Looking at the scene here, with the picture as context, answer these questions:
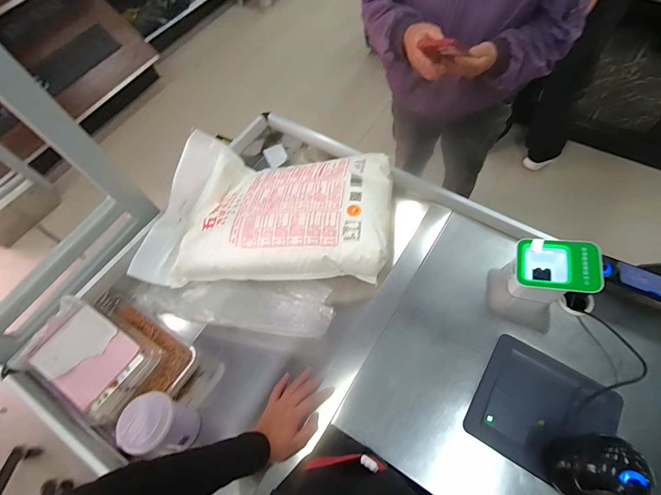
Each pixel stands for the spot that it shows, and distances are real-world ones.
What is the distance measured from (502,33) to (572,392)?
2.550ft

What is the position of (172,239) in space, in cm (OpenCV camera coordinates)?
(-36.9, -1.9, 85.1)

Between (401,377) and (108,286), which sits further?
(108,286)

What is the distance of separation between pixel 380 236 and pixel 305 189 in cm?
20.3

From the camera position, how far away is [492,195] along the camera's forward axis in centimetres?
196.5

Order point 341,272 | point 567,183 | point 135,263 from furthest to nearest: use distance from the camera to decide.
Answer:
point 567,183
point 135,263
point 341,272

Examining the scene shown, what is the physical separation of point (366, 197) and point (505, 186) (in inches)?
60.22

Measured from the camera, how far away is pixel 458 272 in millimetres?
714

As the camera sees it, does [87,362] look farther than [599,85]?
No

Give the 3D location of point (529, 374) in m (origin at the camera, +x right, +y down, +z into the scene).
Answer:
(0.368, 0.235, 0.605)

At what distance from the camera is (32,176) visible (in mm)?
1893

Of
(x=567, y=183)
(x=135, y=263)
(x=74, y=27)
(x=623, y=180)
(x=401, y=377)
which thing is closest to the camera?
(x=401, y=377)

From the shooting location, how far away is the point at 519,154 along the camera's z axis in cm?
185.8

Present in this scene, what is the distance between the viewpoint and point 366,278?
72.2 cm

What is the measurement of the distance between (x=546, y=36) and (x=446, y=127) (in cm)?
35.4

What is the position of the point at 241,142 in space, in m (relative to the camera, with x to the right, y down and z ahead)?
(-0.233, -0.279, 0.947)

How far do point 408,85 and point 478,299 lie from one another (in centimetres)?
62.5

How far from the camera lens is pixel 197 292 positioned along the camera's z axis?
0.838 m

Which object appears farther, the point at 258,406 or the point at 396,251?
the point at 396,251

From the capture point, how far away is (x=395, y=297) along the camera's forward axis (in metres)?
0.703

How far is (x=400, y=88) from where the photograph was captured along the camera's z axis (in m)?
1.004

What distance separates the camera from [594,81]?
1636 mm

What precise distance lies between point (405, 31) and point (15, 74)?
0.737m
